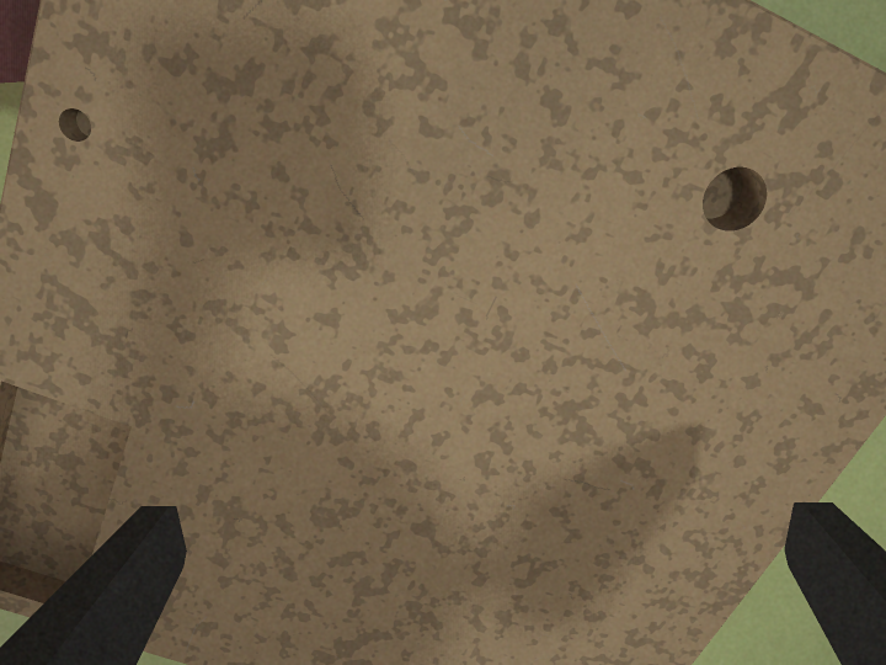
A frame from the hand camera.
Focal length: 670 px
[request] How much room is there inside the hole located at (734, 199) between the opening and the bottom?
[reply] About 0.009 m
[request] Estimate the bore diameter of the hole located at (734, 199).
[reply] About 0.010 m
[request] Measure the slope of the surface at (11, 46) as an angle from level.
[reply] About 90 deg
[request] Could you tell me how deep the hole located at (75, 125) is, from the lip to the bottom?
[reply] About 0.005 m
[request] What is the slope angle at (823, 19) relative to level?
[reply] About 0 deg
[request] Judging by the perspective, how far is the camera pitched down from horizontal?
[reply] About 68 deg
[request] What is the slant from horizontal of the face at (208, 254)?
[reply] About 0 deg
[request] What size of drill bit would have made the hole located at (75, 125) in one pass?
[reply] About 0.005 m
